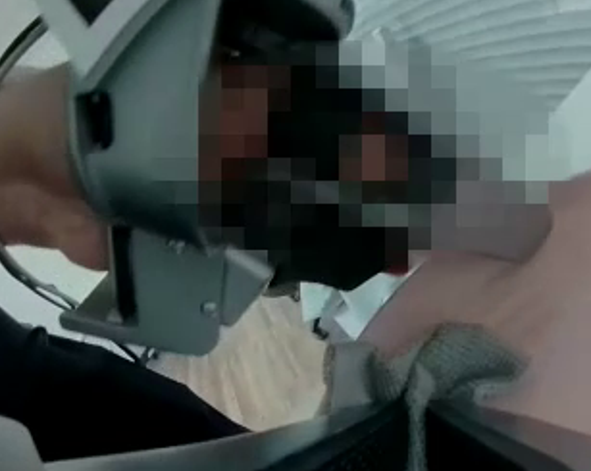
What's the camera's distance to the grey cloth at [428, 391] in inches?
3.7
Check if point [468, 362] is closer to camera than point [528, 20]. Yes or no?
Yes
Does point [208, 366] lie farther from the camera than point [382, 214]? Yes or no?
Yes
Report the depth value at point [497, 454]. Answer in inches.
1.8
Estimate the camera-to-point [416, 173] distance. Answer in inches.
2.6
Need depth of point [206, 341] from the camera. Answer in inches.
3.9
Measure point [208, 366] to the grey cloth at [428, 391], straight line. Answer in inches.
80.7
